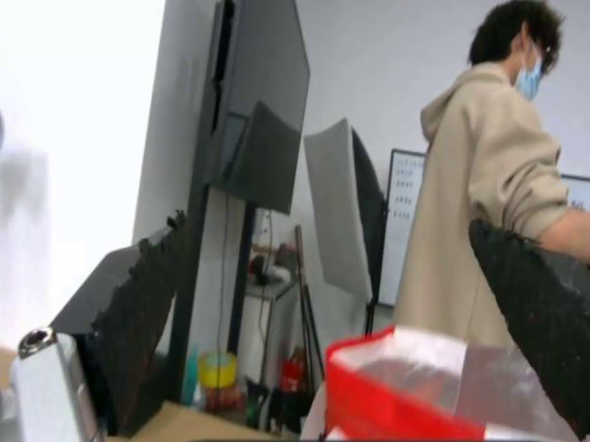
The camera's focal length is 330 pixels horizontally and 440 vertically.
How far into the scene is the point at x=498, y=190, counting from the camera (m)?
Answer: 0.762 m
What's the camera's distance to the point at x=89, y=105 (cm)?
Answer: 83.3 cm
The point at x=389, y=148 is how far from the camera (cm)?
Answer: 280.7 cm
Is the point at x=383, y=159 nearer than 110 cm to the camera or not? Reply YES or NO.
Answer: NO
